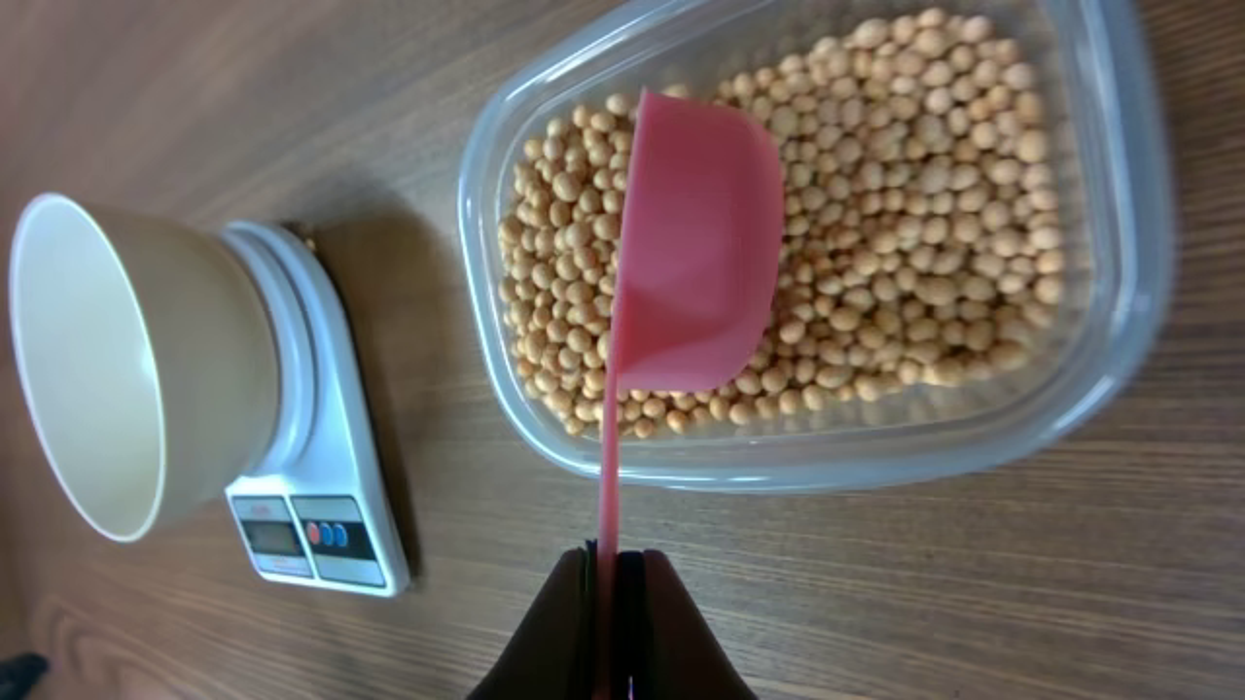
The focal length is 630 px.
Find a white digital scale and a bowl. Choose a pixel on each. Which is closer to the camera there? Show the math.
White digital scale: at (308, 504), depth: about 35.9 cm
Bowl: at (162, 387), depth: about 25.5 cm
Comparison: 25.5 < 35.9
Closer: bowl
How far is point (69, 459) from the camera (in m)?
0.343
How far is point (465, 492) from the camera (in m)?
0.314
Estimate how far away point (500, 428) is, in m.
0.294
